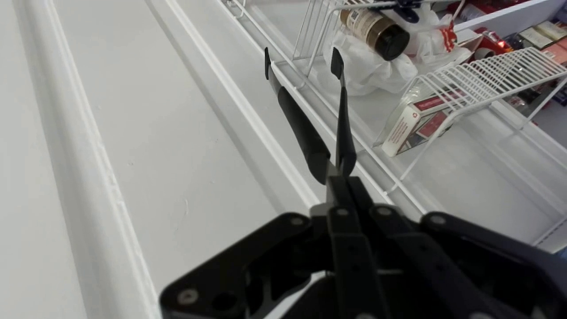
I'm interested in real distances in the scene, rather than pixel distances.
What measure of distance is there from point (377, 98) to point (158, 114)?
31.2 cm

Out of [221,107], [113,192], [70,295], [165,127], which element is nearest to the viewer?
[70,295]

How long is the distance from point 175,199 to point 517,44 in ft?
3.80

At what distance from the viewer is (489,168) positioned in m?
0.45

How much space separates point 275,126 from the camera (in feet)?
1.36

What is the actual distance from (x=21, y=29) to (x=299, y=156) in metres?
0.41

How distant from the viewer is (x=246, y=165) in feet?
1.20

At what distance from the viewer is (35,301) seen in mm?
245

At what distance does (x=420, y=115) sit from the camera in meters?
0.32

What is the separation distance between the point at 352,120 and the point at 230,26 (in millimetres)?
265

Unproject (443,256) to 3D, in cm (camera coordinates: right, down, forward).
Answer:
(4.5, 2.7, 9.4)

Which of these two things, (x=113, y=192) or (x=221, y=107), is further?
(x=221, y=107)

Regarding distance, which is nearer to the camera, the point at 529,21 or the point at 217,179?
the point at 217,179

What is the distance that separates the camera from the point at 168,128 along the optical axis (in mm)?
378

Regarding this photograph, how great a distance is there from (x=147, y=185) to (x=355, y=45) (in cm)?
34.3

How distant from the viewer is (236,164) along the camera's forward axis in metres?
0.36

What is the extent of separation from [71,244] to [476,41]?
0.94 metres

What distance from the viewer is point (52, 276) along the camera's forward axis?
257mm

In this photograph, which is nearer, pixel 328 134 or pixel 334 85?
pixel 328 134

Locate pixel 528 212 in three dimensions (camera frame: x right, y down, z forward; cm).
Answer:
(30.7, 6.5, 41.1)

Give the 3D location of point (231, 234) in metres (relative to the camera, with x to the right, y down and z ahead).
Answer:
(-0.051, 0.069, 0.308)

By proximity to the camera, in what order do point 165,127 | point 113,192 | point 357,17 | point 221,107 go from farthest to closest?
point 357,17
point 221,107
point 165,127
point 113,192

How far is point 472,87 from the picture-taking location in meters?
0.35
